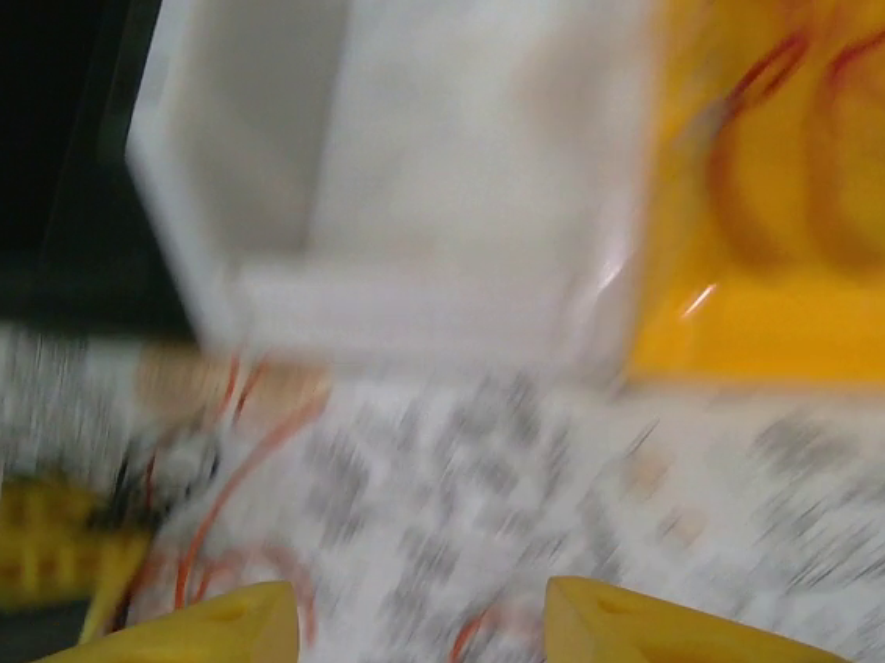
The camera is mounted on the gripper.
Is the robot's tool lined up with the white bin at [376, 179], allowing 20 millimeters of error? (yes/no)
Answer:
no
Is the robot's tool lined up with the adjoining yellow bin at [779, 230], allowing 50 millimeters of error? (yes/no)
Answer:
no
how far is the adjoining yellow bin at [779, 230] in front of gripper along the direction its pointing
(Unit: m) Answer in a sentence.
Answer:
Moving straight along its axis, the tool tip reaches the level of the adjoining yellow bin at [779, 230] after 0.104 meters.
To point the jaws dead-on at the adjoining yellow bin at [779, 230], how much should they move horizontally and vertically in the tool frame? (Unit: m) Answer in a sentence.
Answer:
The in-plane displacement from the gripper axis to the adjoining yellow bin at [779, 230] amounts to 0.104 meters to the right and 0.036 meters up.
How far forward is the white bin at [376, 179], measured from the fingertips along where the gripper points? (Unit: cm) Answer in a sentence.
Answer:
Ignoring sideways offset, the white bin at [376, 179] is ahead of the fingertips along the gripper's pointing direction by 15.4 centimeters.
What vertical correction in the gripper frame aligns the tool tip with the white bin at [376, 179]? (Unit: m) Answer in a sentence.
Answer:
The TCP, moving up or down in the gripper's frame to center on the white bin at [376, 179], needs to go 0.043 meters up.
